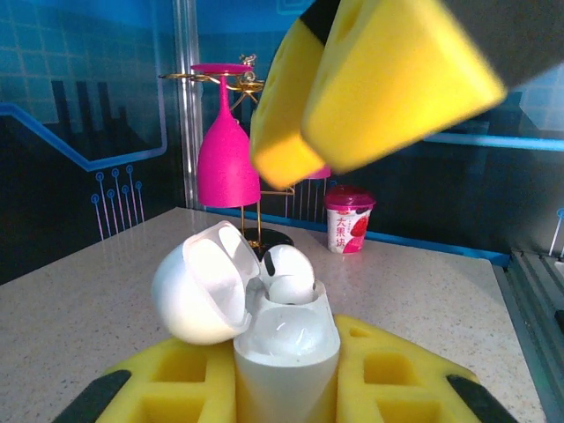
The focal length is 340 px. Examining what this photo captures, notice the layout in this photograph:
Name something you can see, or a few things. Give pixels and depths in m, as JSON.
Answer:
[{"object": "open case", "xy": [286, 348], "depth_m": 0.061}]

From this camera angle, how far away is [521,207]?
63.2 centimetres

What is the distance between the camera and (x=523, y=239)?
2.118 feet

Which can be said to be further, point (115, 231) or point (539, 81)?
point (115, 231)

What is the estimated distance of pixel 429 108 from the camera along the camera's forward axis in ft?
0.227

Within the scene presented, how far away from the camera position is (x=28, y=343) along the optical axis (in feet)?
1.306

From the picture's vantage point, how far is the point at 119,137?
2.247ft

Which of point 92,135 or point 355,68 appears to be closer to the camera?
point 355,68

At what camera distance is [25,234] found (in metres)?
0.540

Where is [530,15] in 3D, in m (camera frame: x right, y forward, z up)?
(0.050, 0.068, 0.039)

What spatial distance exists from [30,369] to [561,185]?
82.5 centimetres

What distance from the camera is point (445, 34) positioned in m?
0.062

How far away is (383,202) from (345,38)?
691mm

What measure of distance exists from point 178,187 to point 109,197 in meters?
0.212

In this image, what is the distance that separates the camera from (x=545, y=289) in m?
0.523

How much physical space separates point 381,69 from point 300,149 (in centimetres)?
5.7

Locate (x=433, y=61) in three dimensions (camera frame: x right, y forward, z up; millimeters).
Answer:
(29, 64, 28)

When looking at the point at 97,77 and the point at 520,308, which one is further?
the point at 97,77
